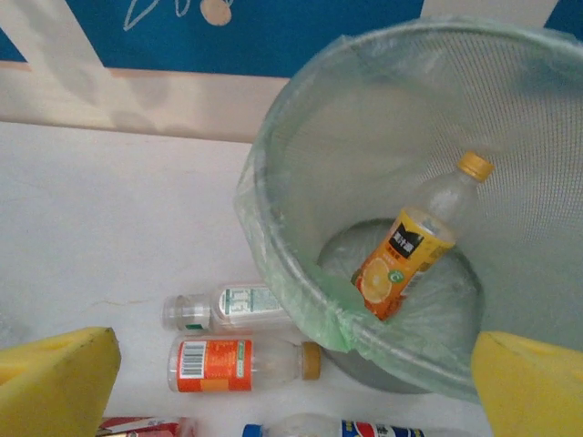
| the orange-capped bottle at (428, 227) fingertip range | 289 millimetres |
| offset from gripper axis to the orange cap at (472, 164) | 165 millimetres right, 31 millimetres down |
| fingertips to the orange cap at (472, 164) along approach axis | 250 millimetres |
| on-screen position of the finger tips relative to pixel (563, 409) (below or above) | above |
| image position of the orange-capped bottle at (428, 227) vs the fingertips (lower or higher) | higher |
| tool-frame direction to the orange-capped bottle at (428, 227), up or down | down |
